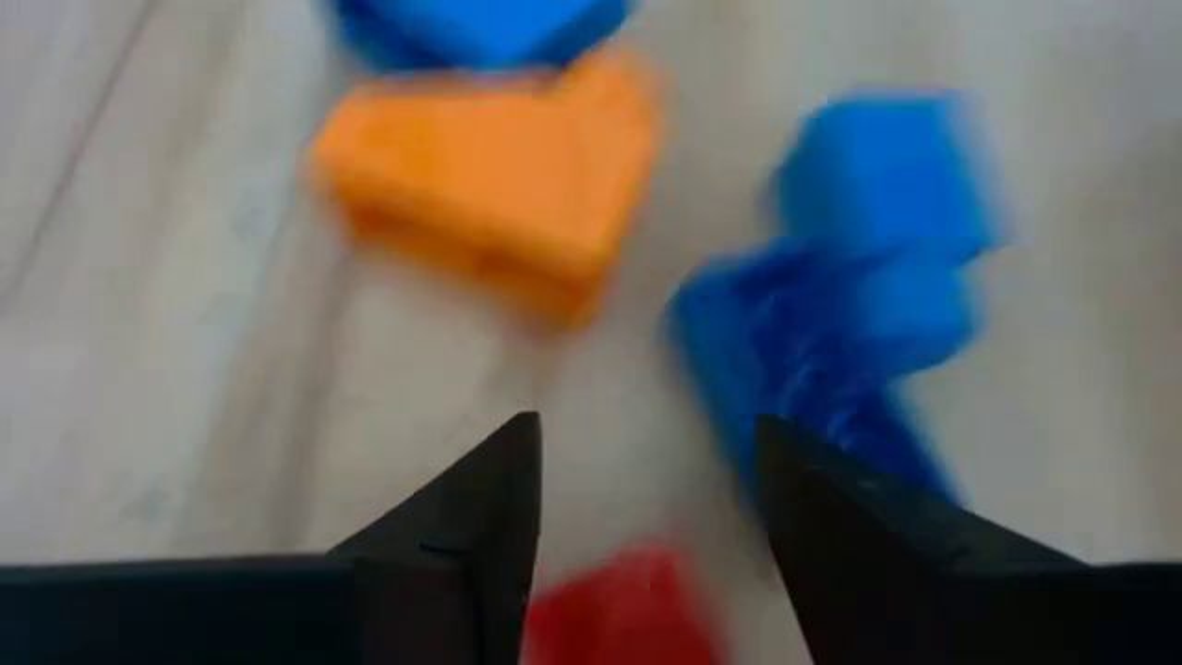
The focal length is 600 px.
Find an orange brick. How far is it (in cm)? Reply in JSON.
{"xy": [495, 169], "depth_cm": 11.2}
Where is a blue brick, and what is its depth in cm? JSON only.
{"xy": [857, 283], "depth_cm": 11.8}
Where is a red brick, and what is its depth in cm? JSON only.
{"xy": [619, 606], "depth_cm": 11.3}
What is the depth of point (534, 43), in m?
0.125
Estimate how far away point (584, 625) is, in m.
0.111
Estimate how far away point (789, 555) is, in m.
0.089
